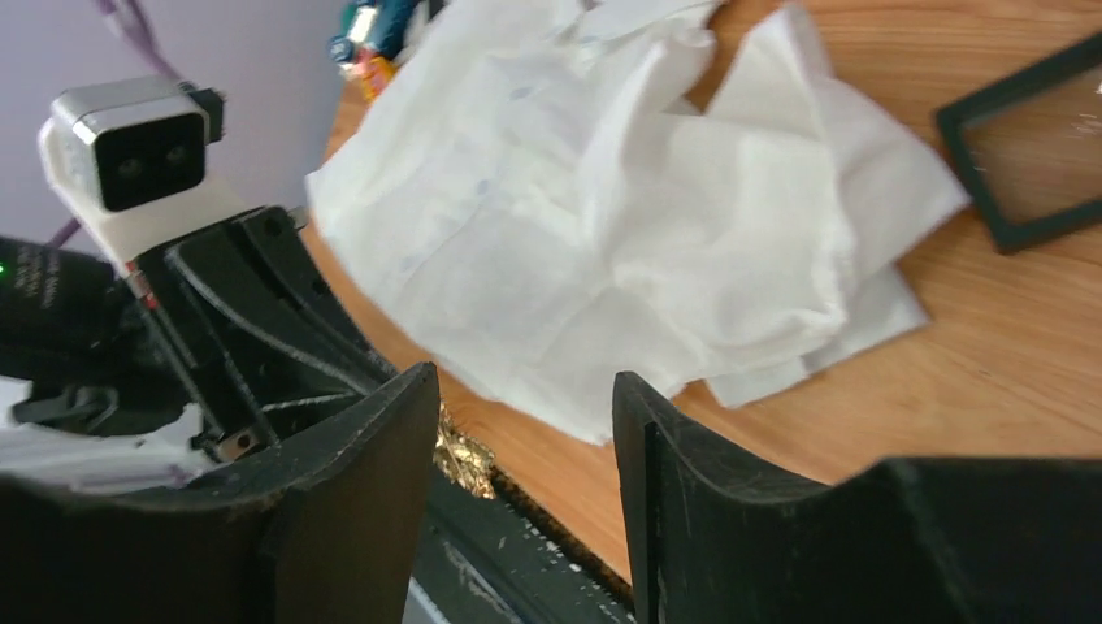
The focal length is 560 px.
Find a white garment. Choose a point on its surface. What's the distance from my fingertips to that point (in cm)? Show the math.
Where the fingertips would meet: pixel (522, 376), depth ≈ 14.9 cm
White garment: pixel (586, 234), depth ≈ 28.2 cm
Ahead = object depth - fingertip depth = 28.2 - 14.9 = 13.3 cm
Right of the fingertips ≈ 2.7 cm
Down from the fingertips ≈ -5.5 cm
Total distance = √(ahead² + right² + down²) = √(13.3² + 2.7² + (-5.5)²) = 14.6 cm
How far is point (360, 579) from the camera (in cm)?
8.4
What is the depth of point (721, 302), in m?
0.271
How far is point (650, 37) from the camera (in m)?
0.349
